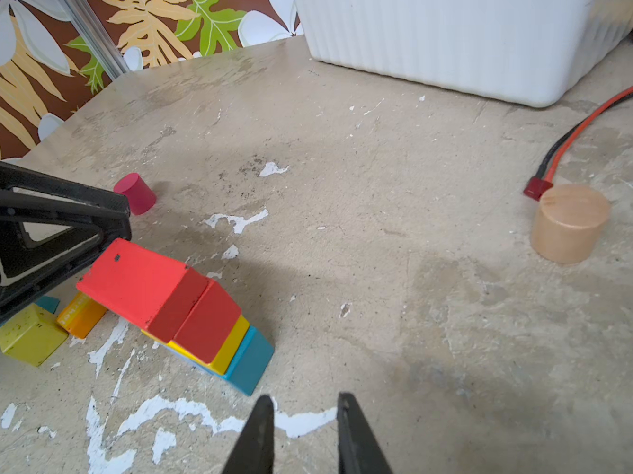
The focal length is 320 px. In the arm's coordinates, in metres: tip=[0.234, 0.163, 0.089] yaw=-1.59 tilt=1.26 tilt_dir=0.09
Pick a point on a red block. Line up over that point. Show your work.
Red block: at (147, 286)
Going straight down, the gripper lands at: (354, 467)
Error right in the image ≈ -0.067 m
Error up in the image ≈ 0.050 m
Image right, in the arm's axes = (cos(yaw), sin(yaw)) = (cos(-1.59), sin(-1.59)) = (-0.019, -1.000)
Image up, in the arm's axes = (-sin(yaw), cos(yaw)) = (1.000, -0.019)
Move = error right × image right + error up × image up = -0.067 × (-0.019, -1.000) + 0.050 × (1.000, -0.019) = (0.051, 0.066) m
Goal = tip + move = (0.234, 0.163) + (0.051, 0.066) = (0.285, 0.229) m
Length of the move = √(0.051² + 0.066²) = 0.083 m
Lined up before the move (within 0.02 m)? 0.083 ≥ 0.02, so no
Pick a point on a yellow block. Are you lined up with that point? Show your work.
Yellow block: at (30, 336)
Going straight down, the gripper lands at: (354, 467)
Error right in the image ≈ -0.234 m
Error up in the image ≈ 0.087 m
Image right, in the arm's axes = (cos(yaw), sin(yaw)) = (cos(-1.59), sin(-1.59)) = (-0.019, -1.000)
Image up, in the arm's axes = (-sin(yaw), cos(yaw)) = (1.000, -0.019)
Move = error right × image right + error up × image up = -0.234 × (-0.019, -1.000) + 0.087 × (1.000, -0.019) = (0.091, 0.232) m
Goal = tip + move = (0.234, 0.163) + (0.091, 0.232) = (0.325, 0.395) m
Length of the move = √(0.091² + 0.232²) = 0.249 m
Lined up (within 0.02 m)? 0.249 ≥ 0.02, so no
